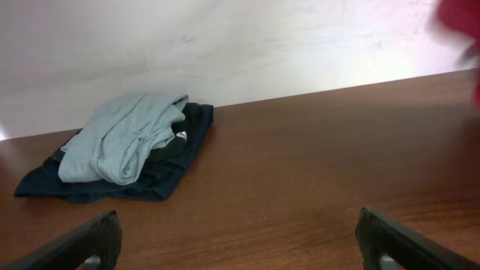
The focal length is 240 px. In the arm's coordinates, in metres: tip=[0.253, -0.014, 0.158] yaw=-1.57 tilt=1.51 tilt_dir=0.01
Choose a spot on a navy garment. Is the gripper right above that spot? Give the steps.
Navy garment: pixel (40, 184)
Going straight down, the gripper lands: below the image
Offset right in the image ≈ -0.332 m
Offset up in the image ≈ 0.221 m
Image right, in the arm's axes = (cos(yaw), sin(yaw)) = (cos(-1.57), sin(-1.57)) = (0.001, -1.000)
Image up, in the arm's axes = (-sin(yaw), cos(yaw)) = (1.000, 0.001)
Move = offset right × image right + offset up × image up = -0.332 × (0.001, -1.000) + 0.221 × (1.000, 0.001) = (0.221, 0.332) m
Target = tip + move = (0.253, -0.014) + (0.221, 0.332) = (0.474, 0.318) m
Length of the move = √(0.221² + 0.332²) = 0.399 m
Lined up (within 0.02 m)? 0.399 ≥ 0.02, so no
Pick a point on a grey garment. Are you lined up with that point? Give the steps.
Grey garment: pixel (127, 130)
Going straight down, the gripper lands: below the image
Offset right in the image ≈ -0.193 m
Offset up in the image ≈ 0.275 m
Image right, in the arm's axes = (cos(yaw), sin(yaw)) = (cos(-1.57), sin(-1.57)) = (0.001, -1.000)
Image up, in the arm's axes = (-sin(yaw), cos(yaw)) = (1.000, 0.001)
Move = offset right × image right + offset up × image up = -0.193 × (0.001, -1.000) + 0.275 × (1.000, 0.001) = (0.275, 0.193) m
Target = tip + move = (0.253, -0.014) + (0.275, 0.193) = (0.528, 0.179) m
Length of the move = √(0.275² + 0.193²) = 0.336 m
Lined up (within 0.02 m)? 0.336 ≥ 0.02, so no
